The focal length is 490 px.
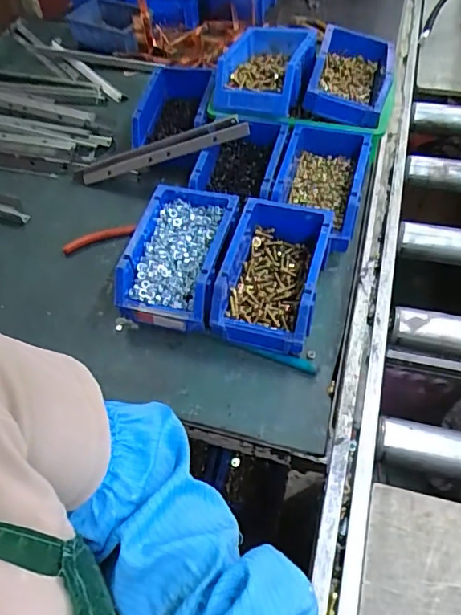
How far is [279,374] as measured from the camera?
20.40 inches

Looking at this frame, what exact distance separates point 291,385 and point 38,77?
29.89 inches

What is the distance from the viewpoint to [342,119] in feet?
2.13

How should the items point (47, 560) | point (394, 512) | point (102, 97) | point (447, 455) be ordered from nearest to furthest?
point (47, 560), point (394, 512), point (447, 455), point (102, 97)

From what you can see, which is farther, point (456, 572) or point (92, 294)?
point (92, 294)

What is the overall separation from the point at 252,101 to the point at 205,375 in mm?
385

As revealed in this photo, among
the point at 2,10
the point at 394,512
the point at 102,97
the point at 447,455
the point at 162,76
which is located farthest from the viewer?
the point at 2,10

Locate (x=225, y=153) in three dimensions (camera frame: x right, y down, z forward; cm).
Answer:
(-0.7, -21.4, 68.2)

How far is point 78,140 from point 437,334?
1.924 ft

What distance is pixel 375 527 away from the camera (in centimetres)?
44.1

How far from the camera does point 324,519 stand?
44.6 centimetres

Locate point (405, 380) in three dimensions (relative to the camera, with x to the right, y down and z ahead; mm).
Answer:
(404, 167, 1131)

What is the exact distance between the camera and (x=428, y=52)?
3.208 feet

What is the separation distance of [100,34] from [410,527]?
3.102ft

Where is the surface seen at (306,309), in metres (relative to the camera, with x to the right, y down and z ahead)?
(0.075, 0.002, 0.484)

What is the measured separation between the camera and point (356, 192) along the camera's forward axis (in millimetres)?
577

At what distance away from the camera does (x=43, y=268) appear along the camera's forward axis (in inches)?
24.43

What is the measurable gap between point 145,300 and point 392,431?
0.30 meters

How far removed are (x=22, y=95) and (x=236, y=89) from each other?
15.58 inches

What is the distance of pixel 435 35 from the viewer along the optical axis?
976 millimetres

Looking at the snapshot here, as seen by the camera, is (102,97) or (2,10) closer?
(102,97)

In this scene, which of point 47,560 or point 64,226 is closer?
point 47,560

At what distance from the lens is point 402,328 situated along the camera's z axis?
1.957 ft
